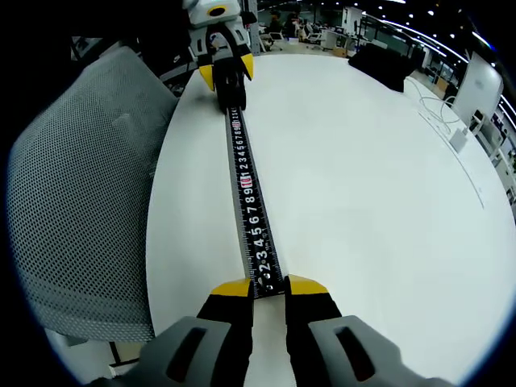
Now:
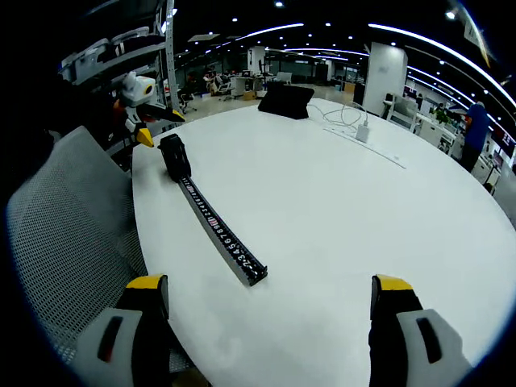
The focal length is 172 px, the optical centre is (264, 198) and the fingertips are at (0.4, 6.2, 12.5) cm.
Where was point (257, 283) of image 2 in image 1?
[266, 296]
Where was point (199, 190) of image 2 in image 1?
[246, 130]
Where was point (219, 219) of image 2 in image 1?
[256, 180]
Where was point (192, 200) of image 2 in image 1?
[231, 141]
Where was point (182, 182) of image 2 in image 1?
[229, 114]
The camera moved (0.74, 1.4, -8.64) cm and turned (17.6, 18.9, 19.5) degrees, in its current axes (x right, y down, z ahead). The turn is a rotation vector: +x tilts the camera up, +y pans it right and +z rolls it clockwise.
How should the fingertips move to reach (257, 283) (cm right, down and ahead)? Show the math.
In image 1: (266, 296)
Lens distortion: noticeable, but triangulation still works here
With the camera's turn undone = (266, 296) rotated by (-17.6, -18.9, -19.5) degrees = (255, 389)
Shift in y = 389 - 283 = 106 px
Pixels from centre = 389 - 198 = 191 px
Depth = (focal length × move down - pixels from centre × move ahead) / shift = (172 × 1.4 - 191 × (-8.64)) / 106 = (240.8 - (-1650.24)) / 106 = 1891.04 / 106 = 17.8 cm
Right of the camera ≈ -0.8 cm
Down from the camera ≈ 9.7 cm
Offset = (right, down, depth) - fingertips = (-0.8, 9.7, 17.8) - (0.4, 6.2, 12.5) = (-1.2, 3.5, 5.3) cm
Would closing now pinch that exact spot? no
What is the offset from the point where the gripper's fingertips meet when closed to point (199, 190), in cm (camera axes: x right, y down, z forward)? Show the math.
In image 1: (246, 130)
Lens distortion: too large to triangulate
Depth ≈ 30.2 cm
Right of the camera ≈ -12.1 cm
Down from the camera ≈ -1.4 cm
Offset = (right, down, depth) - fingertips = (-12.1, -1.4, 30.2) - (0.4, 6.2, 12.5) = (-12.5, -7.6, 17.7) cm
Would closing now pinch that exact spot? no
